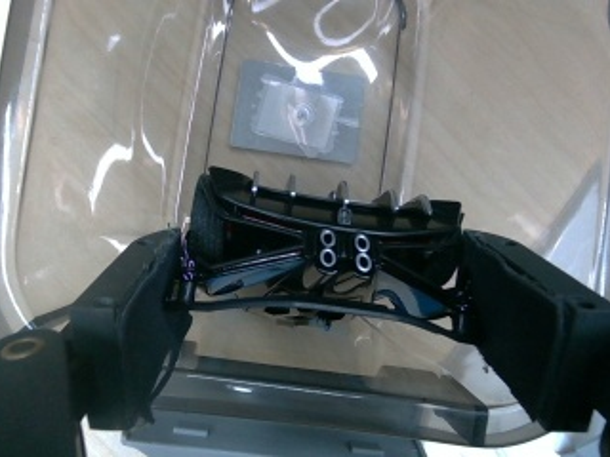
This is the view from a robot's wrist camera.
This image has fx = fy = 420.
Checking the spot at pixel 16,120 against the spot at pixel 576,214, the one with less depth is the spot at pixel 16,120.
From the look of it, the spot at pixel 275,65 is 23.5 centimeters from the camera.
The camera is separated from the spot at pixel 534,158 by 25.2 centimeters.
